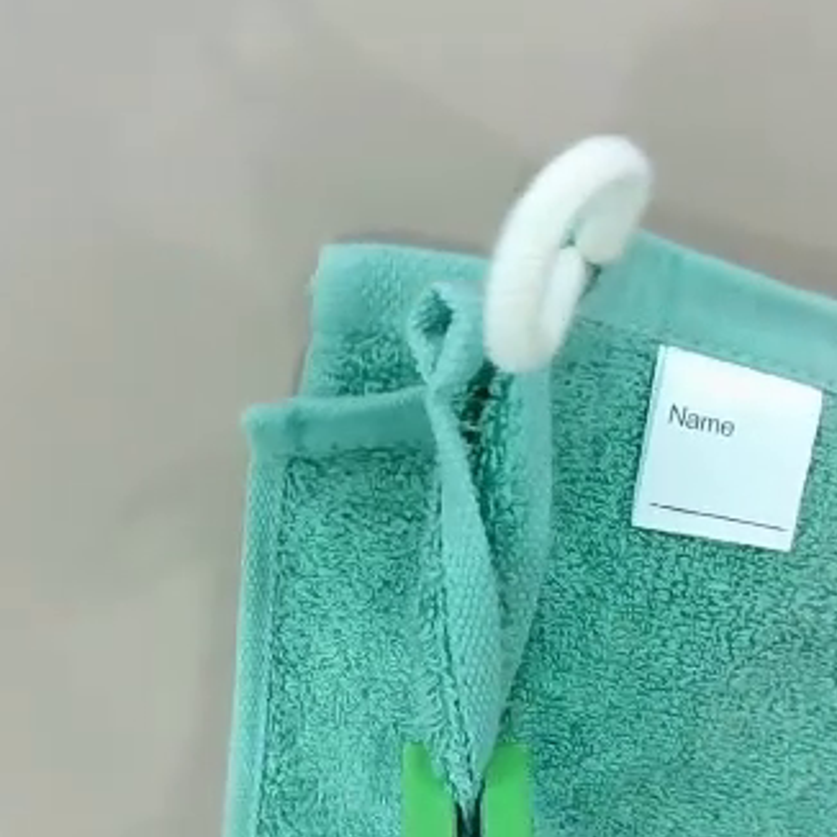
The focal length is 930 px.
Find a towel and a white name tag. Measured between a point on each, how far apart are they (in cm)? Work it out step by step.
Towel: pixel (776, 684), depth ≈ 16.4 cm
White name tag: pixel (730, 448), depth ≈ 16.5 cm
Gap across the image ≈ 4.5 cm
Depth gap = 16.5 − 16.4 = 0.1 cm
Distance = √(gap across the image² + depth gap²) = √(4.5² + 0.1²) = 4.5 cm
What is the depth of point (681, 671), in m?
0.164
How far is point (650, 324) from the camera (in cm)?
16.4
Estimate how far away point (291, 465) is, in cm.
17.2
